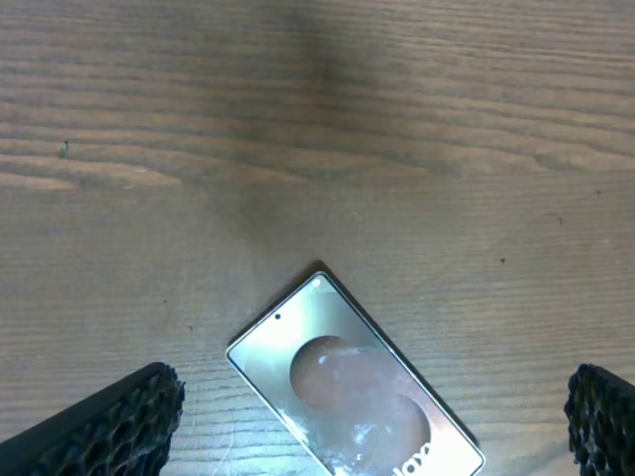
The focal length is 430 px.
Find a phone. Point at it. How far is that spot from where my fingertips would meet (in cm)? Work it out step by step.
Where the fingertips would meet: pixel (373, 390), depth: about 9.5 cm
Phone: pixel (316, 358), depth: about 25.9 cm
Forward = object depth - fingertip depth = 25.9 - 9.5 = 16.4 cm
Right of the fingertips: about -3.6 cm
Down from the fingertips: about 3.9 cm
Total distance = sqrt(forward^2 + right^2 + down^2) = sqrt(16.4^2 + (-3.6)^2 + 3.9^2) = 17.2 cm
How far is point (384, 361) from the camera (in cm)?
26.5
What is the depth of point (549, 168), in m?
0.31
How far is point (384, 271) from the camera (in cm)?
28.0
